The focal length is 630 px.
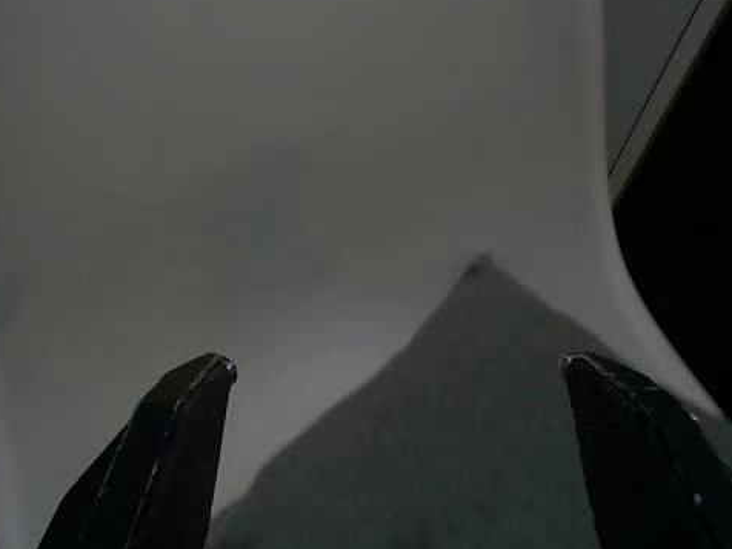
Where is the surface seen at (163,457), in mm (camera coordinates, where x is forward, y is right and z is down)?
(75, -25, 22)

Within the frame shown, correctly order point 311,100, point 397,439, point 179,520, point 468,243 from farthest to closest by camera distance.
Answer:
point 468,243 > point 311,100 > point 397,439 > point 179,520

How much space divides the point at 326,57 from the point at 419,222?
118 millimetres

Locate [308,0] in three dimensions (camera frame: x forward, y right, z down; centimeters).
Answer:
(33.3, -3.0, -14.2)

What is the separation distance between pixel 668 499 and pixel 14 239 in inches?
13.00

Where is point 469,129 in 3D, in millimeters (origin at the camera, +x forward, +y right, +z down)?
(391, 63, -88)

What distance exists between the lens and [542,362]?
1.112 ft

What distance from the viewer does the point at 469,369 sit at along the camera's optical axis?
1.090 feet

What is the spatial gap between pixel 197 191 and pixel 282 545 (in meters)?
0.193

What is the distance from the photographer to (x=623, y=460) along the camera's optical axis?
0.088m

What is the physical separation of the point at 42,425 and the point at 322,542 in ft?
0.632

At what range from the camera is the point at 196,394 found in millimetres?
89

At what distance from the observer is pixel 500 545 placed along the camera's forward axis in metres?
0.263

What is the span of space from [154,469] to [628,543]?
0.210 ft

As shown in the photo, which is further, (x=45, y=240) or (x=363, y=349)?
(x=363, y=349)

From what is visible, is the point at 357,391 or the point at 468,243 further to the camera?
the point at 468,243

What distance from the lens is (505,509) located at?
274 mm

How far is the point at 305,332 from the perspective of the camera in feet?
1.317

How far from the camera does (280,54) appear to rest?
33.9cm

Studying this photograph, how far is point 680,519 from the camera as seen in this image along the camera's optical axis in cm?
7.3

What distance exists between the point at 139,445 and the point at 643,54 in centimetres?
54.9

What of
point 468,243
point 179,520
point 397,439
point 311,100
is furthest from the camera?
point 468,243

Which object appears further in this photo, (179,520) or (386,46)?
(386,46)
